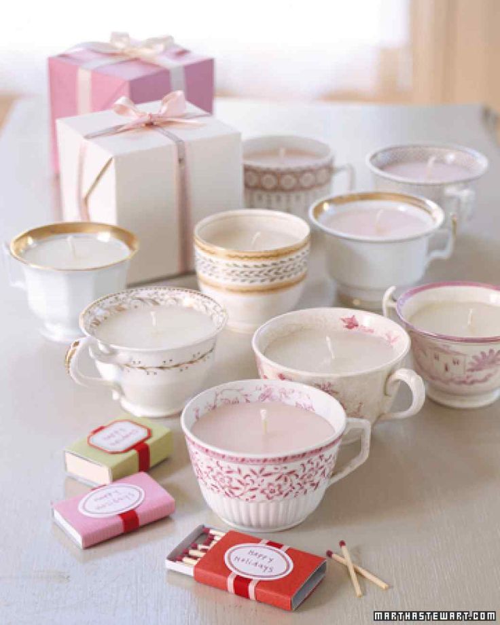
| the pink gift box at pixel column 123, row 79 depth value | 119.4 cm |
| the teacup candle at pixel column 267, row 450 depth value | 86.4 cm |
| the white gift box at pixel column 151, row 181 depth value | 109.9 cm |
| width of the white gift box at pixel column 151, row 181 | 13.1 cm |
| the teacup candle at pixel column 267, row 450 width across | 10.0 cm |
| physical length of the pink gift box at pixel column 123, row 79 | 13.0 cm |
